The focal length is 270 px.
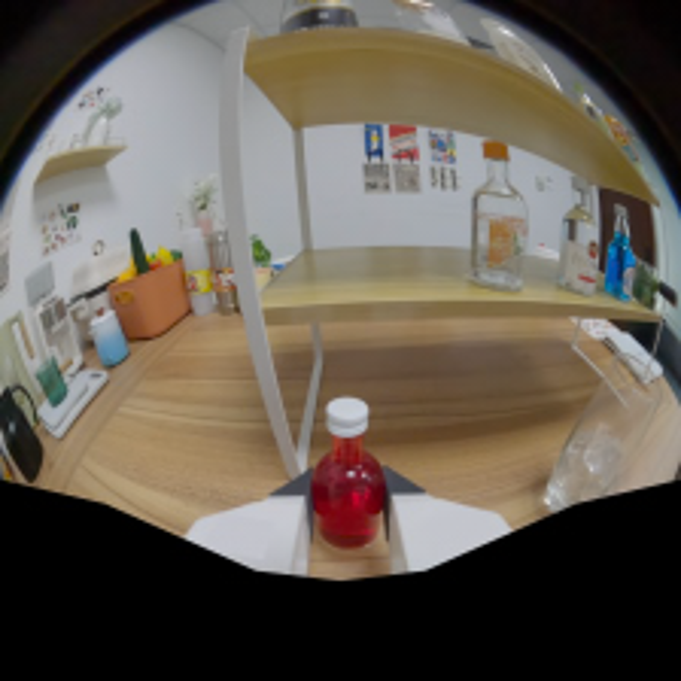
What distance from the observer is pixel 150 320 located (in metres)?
0.47

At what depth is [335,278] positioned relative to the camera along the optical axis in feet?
0.57

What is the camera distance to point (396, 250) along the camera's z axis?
0.877ft

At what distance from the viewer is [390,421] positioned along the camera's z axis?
26.8cm

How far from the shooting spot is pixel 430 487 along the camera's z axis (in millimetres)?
190

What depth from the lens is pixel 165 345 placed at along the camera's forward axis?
467 mm

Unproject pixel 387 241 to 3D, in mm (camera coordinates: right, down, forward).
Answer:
(338, -726, 1802)

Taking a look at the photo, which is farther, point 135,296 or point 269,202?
point 269,202

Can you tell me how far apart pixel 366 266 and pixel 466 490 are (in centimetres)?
20.6

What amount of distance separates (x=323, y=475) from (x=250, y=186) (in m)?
2.04

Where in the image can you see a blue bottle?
[618,250]

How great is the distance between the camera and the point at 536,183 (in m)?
1.43

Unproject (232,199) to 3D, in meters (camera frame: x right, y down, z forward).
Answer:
(-0.050, -0.067, 0.104)

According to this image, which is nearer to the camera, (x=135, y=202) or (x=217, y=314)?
(x=217, y=314)

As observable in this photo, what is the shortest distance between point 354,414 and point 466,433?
0.20 meters

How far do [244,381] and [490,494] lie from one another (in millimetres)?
322

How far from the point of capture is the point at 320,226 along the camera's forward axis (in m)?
1.77

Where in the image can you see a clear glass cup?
(585, 460)

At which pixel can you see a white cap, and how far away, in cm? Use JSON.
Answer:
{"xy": [348, 418], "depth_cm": 9.9}

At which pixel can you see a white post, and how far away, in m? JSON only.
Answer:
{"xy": [241, 250], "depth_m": 0.117}

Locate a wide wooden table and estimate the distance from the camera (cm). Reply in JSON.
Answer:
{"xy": [442, 402], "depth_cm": 28.4}

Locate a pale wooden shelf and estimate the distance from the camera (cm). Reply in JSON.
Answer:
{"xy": [442, 281], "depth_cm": 15.9}

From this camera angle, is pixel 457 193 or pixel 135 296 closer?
pixel 135 296
